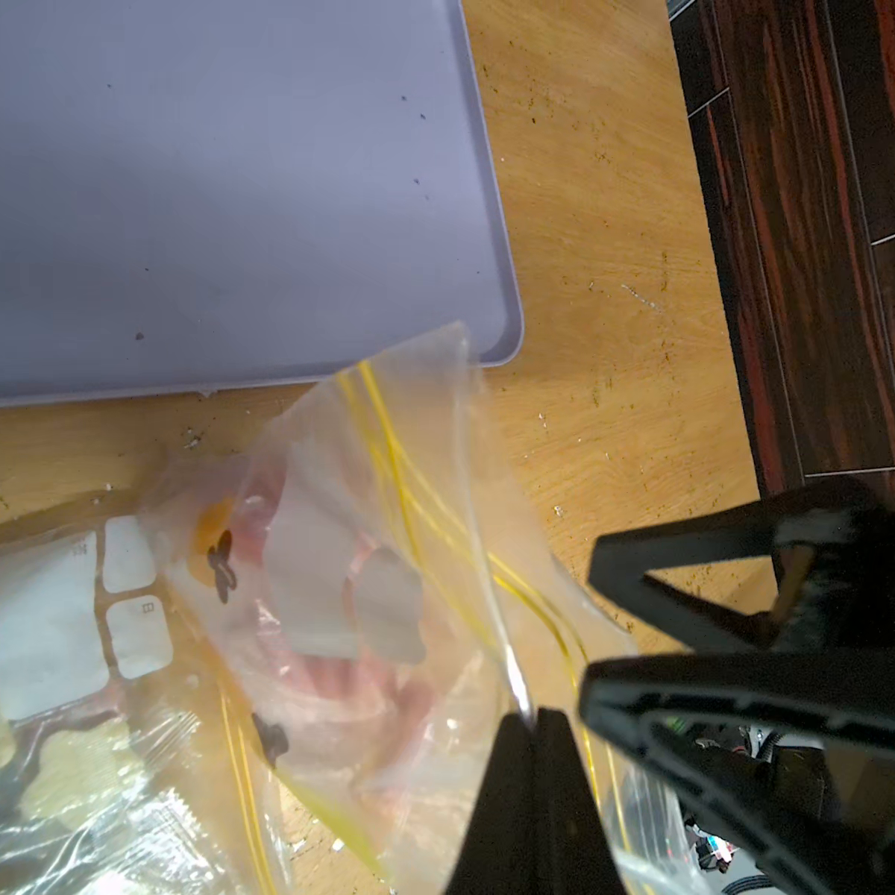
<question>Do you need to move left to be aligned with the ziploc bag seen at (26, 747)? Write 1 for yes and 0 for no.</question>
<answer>1</answer>
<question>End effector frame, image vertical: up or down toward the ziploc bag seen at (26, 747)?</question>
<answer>Down.</answer>
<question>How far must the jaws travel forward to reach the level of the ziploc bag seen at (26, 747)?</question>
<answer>41 millimetres.</answer>
